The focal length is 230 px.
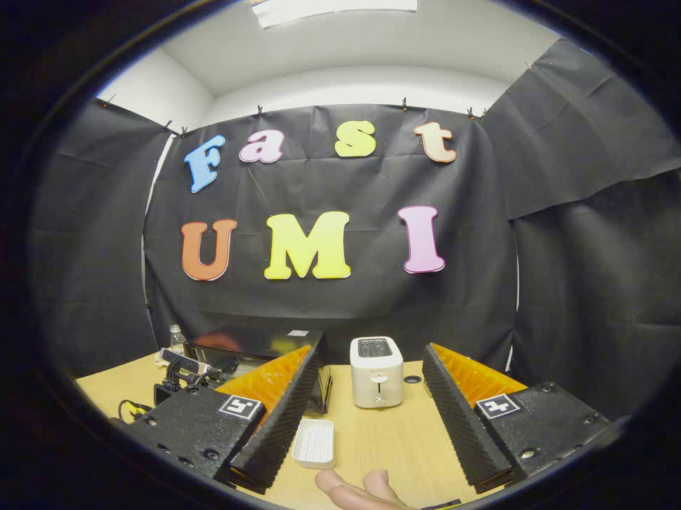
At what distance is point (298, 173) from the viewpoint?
96.1cm

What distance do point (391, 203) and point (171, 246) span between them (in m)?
1.123

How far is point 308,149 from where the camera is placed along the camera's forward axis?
0.966 m

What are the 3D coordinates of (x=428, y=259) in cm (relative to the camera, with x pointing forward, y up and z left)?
(84.6, -2.0, -34.3)

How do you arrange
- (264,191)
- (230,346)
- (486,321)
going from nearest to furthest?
(230,346) → (486,321) → (264,191)

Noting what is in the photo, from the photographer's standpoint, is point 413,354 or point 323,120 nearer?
point 413,354

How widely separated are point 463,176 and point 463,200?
13.5cm

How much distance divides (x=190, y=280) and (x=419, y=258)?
1.053m

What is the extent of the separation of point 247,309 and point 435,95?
170.8 centimetres

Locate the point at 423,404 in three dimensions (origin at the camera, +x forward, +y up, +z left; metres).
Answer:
(0.432, -0.438, -0.201)

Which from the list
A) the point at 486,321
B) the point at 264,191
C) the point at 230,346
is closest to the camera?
the point at 230,346

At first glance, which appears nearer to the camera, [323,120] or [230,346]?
[230,346]

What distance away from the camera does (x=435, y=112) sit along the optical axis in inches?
37.38

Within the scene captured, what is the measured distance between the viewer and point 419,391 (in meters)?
0.509

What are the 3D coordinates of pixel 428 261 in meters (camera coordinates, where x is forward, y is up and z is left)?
(0.844, -0.029, -0.346)

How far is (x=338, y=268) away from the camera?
0.900 meters

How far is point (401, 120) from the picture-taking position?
961 millimetres

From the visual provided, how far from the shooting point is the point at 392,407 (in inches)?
17.42

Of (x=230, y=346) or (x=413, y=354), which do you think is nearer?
(x=230, y=346)

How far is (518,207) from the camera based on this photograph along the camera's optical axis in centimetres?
74.1

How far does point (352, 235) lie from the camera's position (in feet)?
2.995

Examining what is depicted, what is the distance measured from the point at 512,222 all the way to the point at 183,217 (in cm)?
161.0

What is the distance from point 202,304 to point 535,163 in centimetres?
160.8
